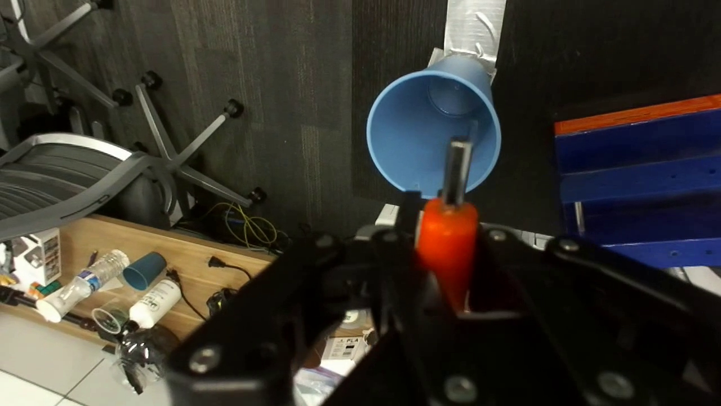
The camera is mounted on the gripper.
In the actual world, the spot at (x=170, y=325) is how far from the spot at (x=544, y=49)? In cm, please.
110.0
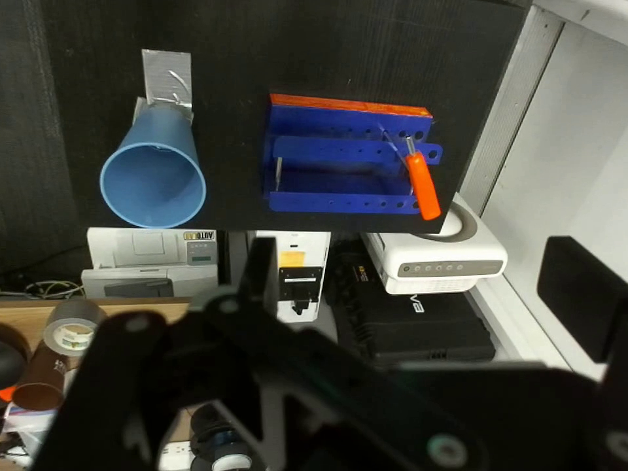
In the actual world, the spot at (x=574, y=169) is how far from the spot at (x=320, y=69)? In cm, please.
130.7
